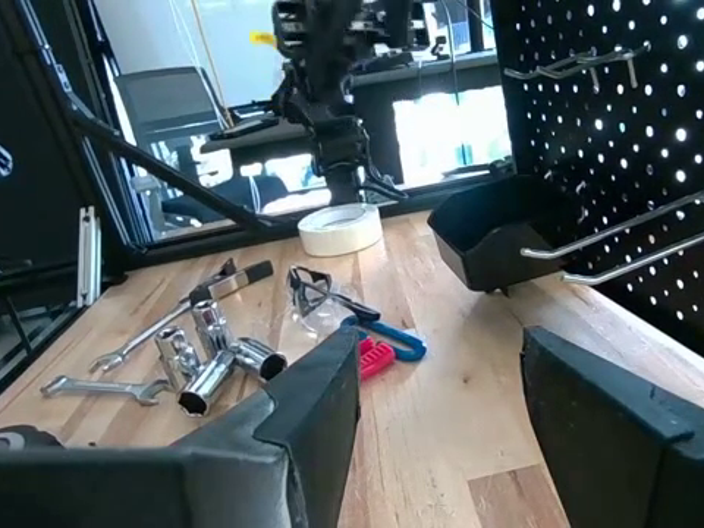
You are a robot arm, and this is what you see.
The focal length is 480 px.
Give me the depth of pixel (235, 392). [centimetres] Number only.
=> 40.6
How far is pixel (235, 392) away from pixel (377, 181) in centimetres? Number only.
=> 45.1
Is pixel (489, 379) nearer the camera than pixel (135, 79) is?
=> Yes.
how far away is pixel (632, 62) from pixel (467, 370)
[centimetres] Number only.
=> 24.3
